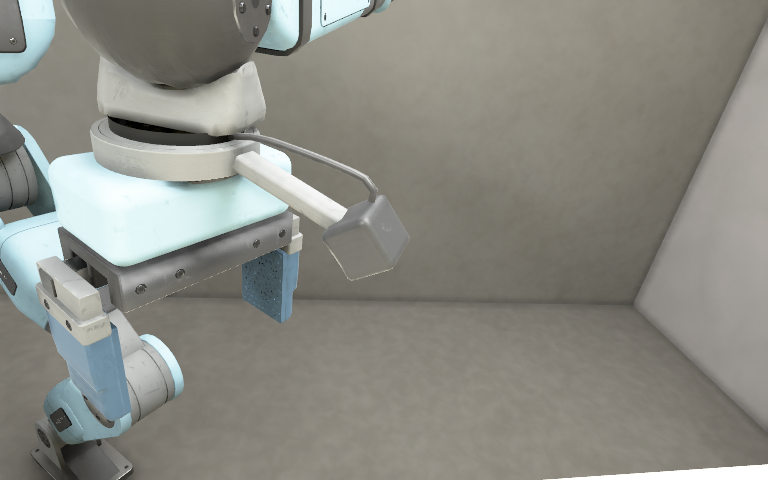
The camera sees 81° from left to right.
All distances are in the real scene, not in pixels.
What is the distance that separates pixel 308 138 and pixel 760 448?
69.45 inches

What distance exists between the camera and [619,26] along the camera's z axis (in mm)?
1501

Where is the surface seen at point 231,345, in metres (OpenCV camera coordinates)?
(-0.516, 0.357, 1.535)

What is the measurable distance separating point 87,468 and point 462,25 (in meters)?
1.571

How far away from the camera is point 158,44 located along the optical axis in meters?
0.160

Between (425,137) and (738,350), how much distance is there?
134.8 centimetres

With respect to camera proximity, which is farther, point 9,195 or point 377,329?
point 377,329

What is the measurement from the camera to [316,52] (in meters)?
1.394

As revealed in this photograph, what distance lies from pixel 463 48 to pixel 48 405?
4.670ft

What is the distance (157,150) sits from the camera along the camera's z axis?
6.94 inches

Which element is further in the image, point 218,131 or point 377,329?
point 377,329

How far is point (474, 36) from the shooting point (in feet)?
4.740

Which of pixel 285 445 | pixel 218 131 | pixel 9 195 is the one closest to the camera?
pixel 218 131

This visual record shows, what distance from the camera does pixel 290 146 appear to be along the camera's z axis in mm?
182

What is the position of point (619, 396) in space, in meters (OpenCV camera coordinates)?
(0.814, 0.541, 1.567)

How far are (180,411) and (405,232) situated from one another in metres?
1.327

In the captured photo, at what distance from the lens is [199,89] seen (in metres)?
0.184

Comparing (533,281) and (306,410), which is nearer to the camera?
(306,410)

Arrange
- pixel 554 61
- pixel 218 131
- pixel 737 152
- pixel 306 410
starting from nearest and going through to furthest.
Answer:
1. pixel 218 131
2. pixel 306 410
3. pixel 554 61
4. pixel 737 152

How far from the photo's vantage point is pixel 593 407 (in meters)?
1.504

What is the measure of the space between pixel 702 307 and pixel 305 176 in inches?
62.92

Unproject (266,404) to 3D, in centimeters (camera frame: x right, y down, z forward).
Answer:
(-34.6, 48.5, 133.7)

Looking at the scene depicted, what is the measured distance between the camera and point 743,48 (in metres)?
1.606
